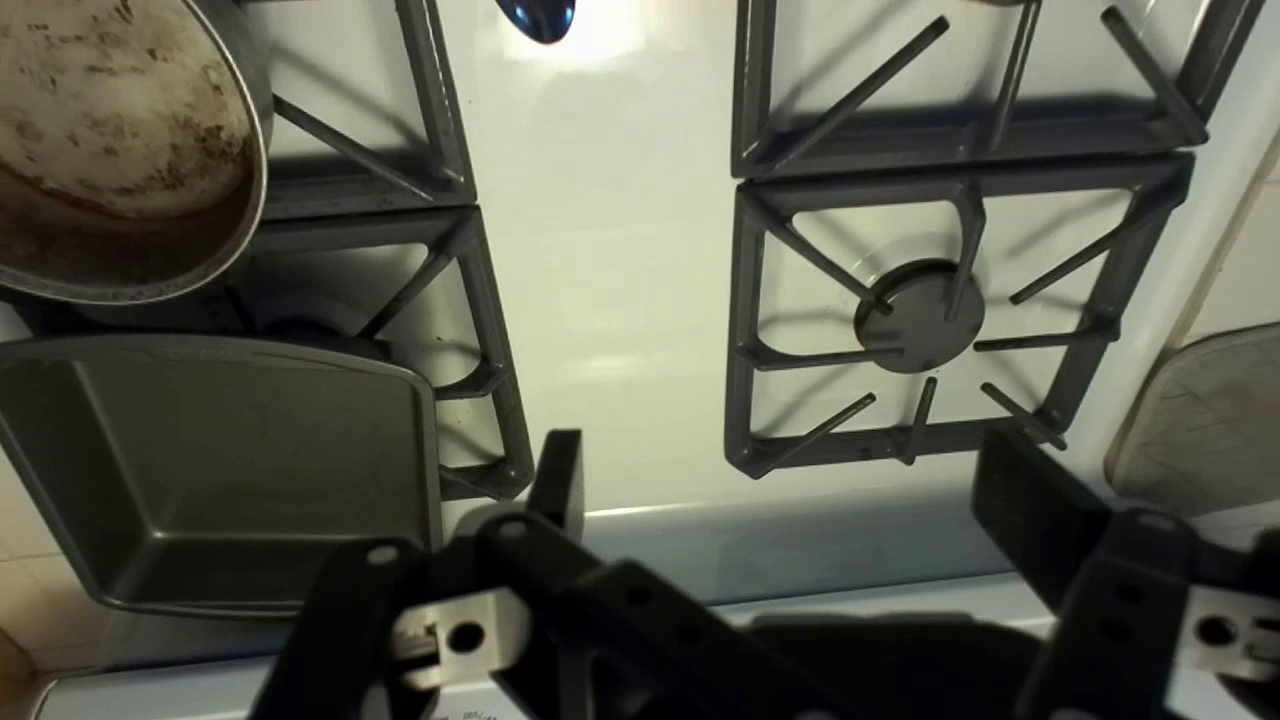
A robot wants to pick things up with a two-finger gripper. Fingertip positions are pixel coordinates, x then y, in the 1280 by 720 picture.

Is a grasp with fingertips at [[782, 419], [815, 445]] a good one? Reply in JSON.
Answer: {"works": true}

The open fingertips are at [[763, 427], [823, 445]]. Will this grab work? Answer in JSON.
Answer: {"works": true}

